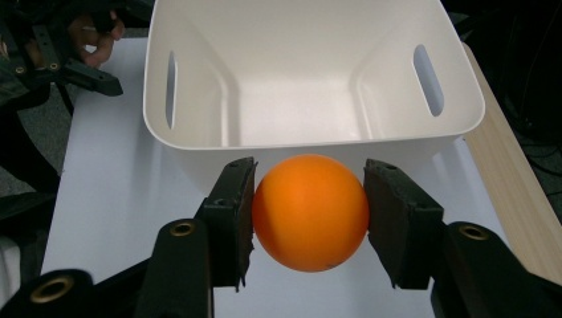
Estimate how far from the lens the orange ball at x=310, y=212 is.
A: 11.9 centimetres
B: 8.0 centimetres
B
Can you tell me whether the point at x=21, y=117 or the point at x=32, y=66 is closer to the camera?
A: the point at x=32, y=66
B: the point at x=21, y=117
A
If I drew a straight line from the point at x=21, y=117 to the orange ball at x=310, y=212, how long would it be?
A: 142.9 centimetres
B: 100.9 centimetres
A
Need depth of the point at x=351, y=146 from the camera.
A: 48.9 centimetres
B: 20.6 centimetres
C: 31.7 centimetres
B
